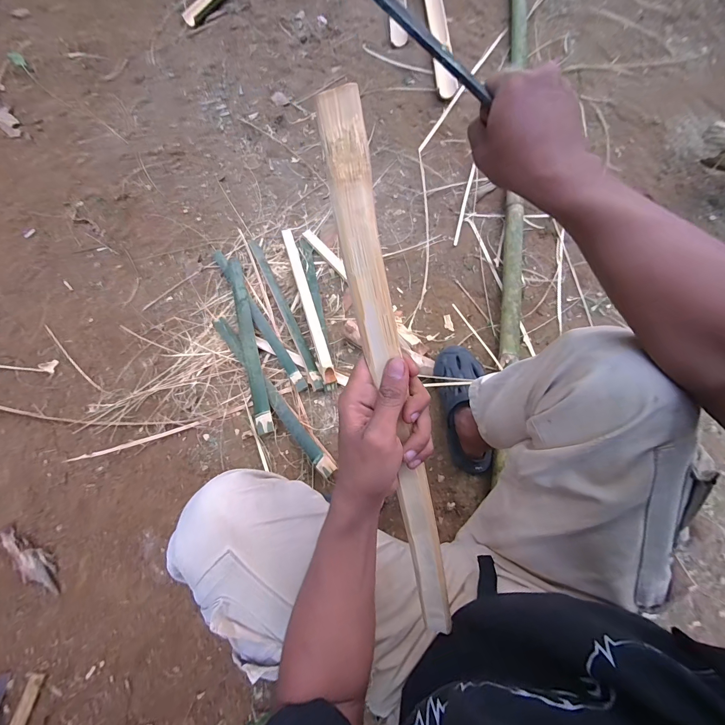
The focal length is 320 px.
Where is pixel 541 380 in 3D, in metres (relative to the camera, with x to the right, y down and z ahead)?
(0.207, 0.021, 0.375)

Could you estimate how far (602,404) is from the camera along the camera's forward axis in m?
0.295

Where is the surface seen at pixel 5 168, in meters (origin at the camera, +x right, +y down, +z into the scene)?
(-1.123, -0.610, 1.019)

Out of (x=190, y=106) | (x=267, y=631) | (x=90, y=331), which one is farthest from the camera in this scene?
(x=190, y=106)

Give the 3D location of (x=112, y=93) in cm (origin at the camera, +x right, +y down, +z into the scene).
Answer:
(-89.2, -95.8, 115.5)

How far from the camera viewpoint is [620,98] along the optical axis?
1.183 meters

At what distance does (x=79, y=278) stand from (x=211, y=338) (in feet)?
1.360

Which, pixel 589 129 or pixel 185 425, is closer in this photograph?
pixel 185 425

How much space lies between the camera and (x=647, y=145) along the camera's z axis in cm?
111.5

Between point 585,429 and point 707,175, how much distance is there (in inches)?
52.47

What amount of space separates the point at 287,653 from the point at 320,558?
0.102m

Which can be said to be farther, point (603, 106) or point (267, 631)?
point (603, 106)

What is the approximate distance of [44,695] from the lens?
593 mm

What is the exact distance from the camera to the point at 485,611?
350 millimetres

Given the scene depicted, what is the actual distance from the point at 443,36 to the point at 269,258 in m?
1.126

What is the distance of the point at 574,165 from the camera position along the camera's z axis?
268 millimetres

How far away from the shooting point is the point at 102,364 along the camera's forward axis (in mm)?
811

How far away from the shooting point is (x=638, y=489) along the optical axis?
0.988 ft

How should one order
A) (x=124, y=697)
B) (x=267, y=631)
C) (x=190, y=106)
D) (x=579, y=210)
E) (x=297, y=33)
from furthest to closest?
(x=297, y=33) > (x=190, y=106) > (x=124, y=697) > (x=267, y=631) > (x=579, y=210)

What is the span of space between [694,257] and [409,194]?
0.908m

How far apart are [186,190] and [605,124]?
56.85 inches

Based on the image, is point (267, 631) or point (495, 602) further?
point (495, 602)

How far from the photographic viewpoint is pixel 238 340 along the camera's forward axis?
0.826m
